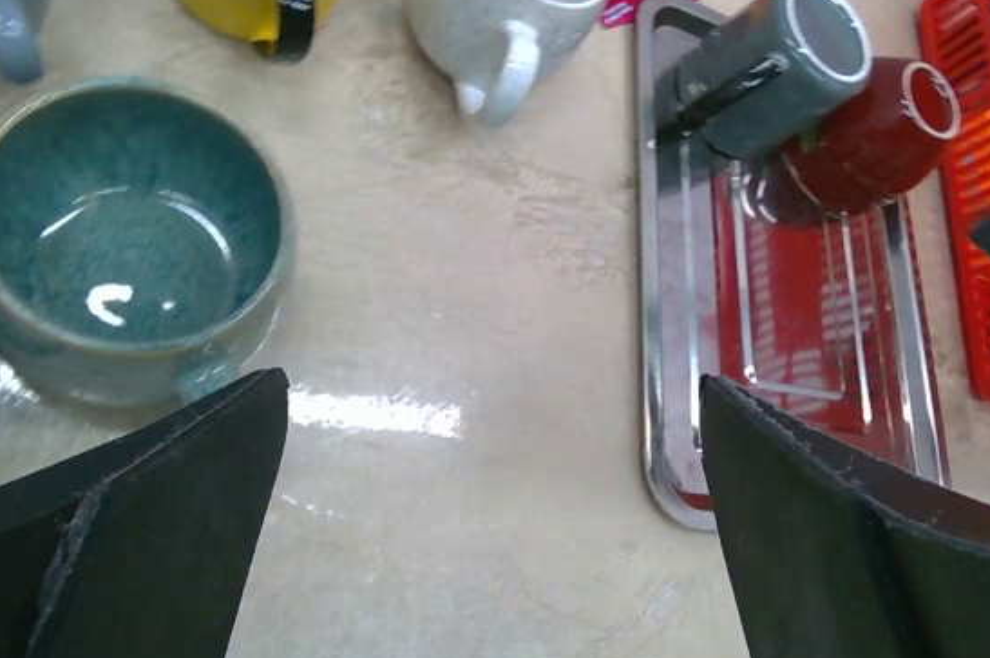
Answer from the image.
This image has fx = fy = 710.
- Leave the rightmost of the two items and take the other. Which one gets taken, the dark red mug near (876, 145) or the teal speckled mug near (122, 253)?
(1) the dark red mug
(2) the teal speckled mug
- (2) the teal speckled mug
- If the teal speckled mug near (122, 253) were perfectly sharp in this shot, would any blur on the dark red mug near (876, 145) come from it being in front of the focus or behind the focus?
(1) in front of the focus
(2) behind the focus
- (2) behind the focus
